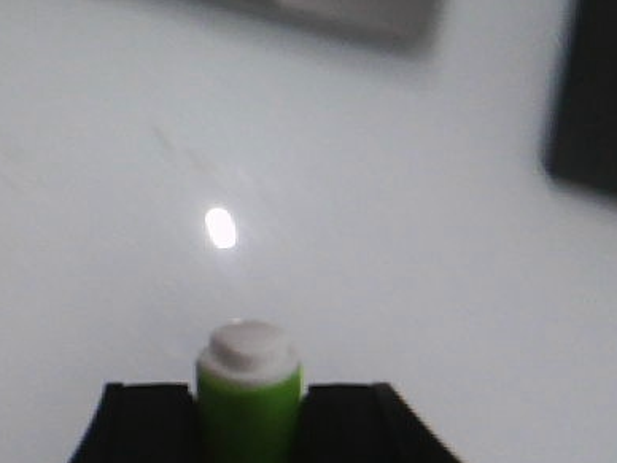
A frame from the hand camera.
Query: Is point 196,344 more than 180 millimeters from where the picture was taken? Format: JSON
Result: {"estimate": true}
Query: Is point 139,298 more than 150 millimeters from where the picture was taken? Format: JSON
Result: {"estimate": true}
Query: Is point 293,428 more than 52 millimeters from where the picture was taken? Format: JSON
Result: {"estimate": true}
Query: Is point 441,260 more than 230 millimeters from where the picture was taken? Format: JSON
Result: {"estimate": true}
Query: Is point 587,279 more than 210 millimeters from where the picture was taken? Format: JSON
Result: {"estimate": true}
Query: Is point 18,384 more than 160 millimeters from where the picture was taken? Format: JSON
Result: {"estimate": true}
